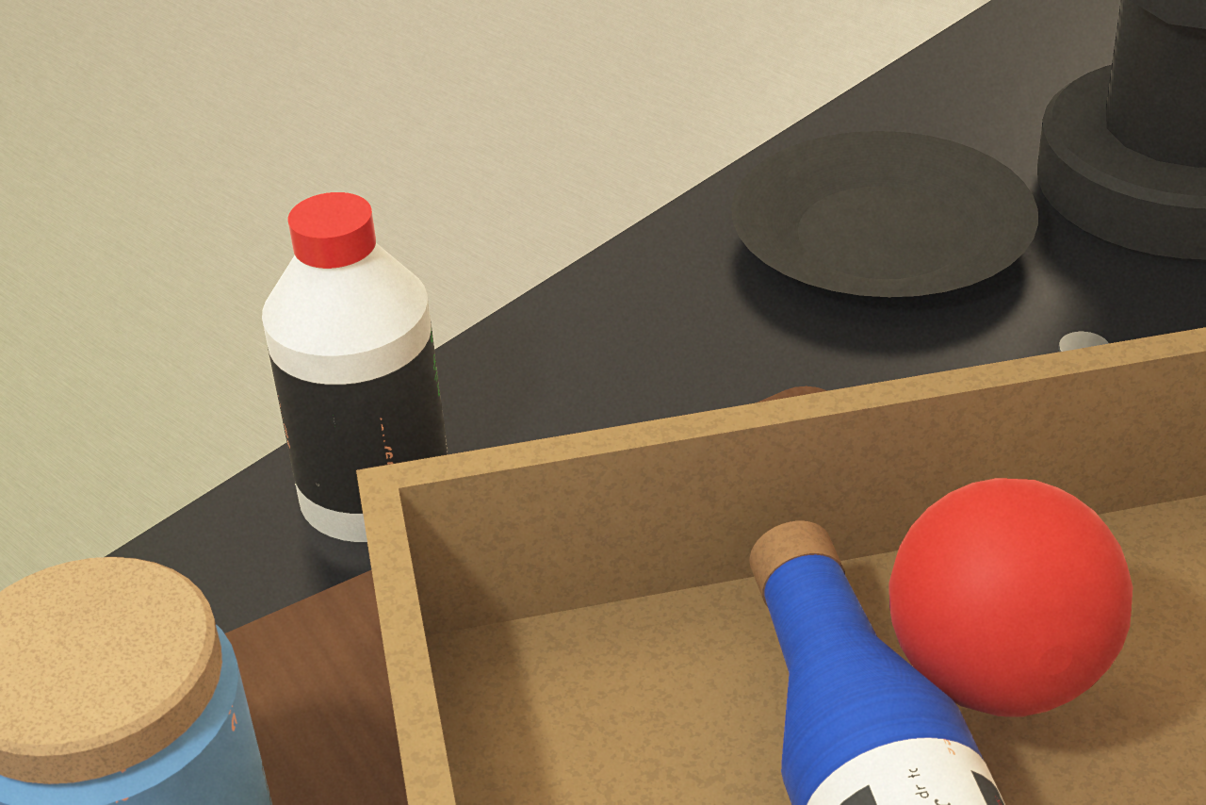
Looking at the bottle seen at <350, 360> and the plate seen at <885, 214>, the one further back is the plate.
The distance separating the plate seen at <885, 214> and the bottle seen at <350, 360> is roughly 316 mm.
Looking through the camera, the spot at <138, 694> is about 484 mm away.
With the spot at <772, 607> set to zero depth, the spot at <756, 179> sits at 252 mm.
The z-distance from the camera to the spot at <641, 710> is 639 mm.
The spot at <812, 469> sits 661 mm from the camera.
